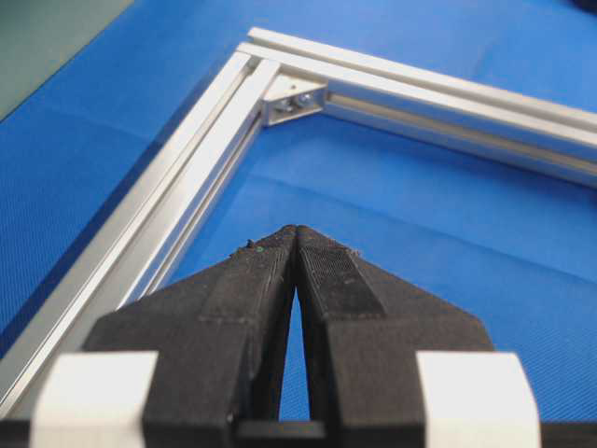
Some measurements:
What is the distance between the camera and the point at (x=37, y=96)? Round it. Use a full sentence. -> In this image, the depth of the point at (x=37, y=96) is roughly 36 centimeters.
Of the point at (x=380, y=407) and the point at (x=263, y=217), which lies nearer to the camera? Use a full sentence. -> Of the point at (x=380, y=407) and the point at (x=263, y=217), the camera is closer to the point at (x=380, y=407).
Looking at this photo, what's the depth of the point at (x=513, y=251)? Round it. Use a full sentence. -> The distance between the lens and the point at (x=513, y=251) is 30 centimeters.
